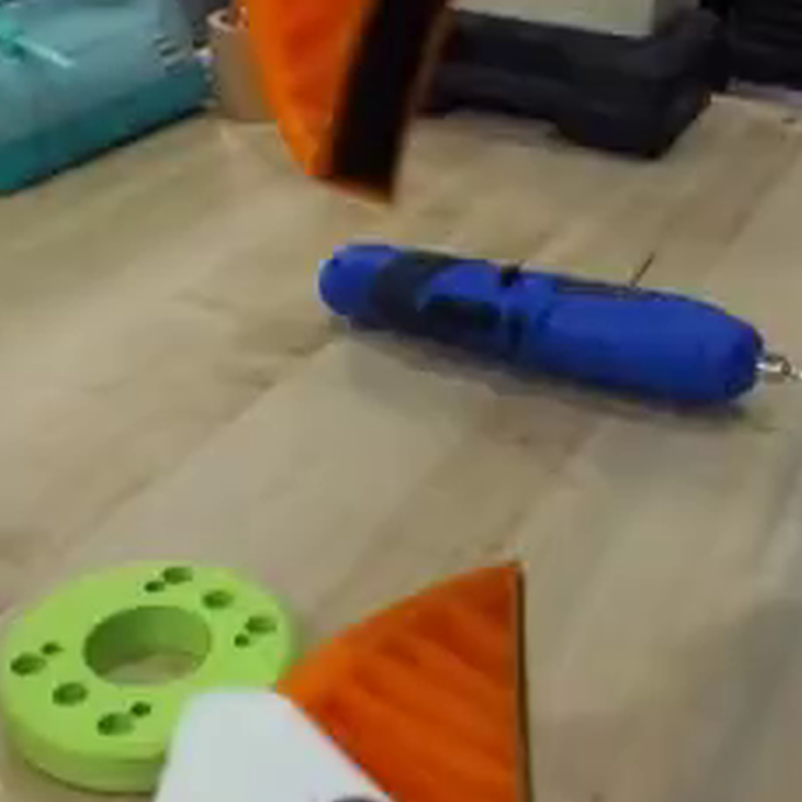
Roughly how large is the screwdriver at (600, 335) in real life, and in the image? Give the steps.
Real span ~ 23.0 cm
Edge pixels: (320, 283), (795, 372)
Apparent span = sqrt((795 - 320)**2 + (372 - 283)**2) = 483 px
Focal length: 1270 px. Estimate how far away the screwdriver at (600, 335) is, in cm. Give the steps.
Distance from the camera = focal length * real span / apparent span = 1270 * 23.0 / 483 = 60.5 cm
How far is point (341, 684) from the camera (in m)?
0.161
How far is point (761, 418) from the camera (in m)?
0.573
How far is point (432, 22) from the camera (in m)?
0.197
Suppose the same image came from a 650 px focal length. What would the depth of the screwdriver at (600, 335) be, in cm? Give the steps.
Distance from the camera = focal length * real span / apparent span = 650 * 23.0 / 483 = 31.0 cm
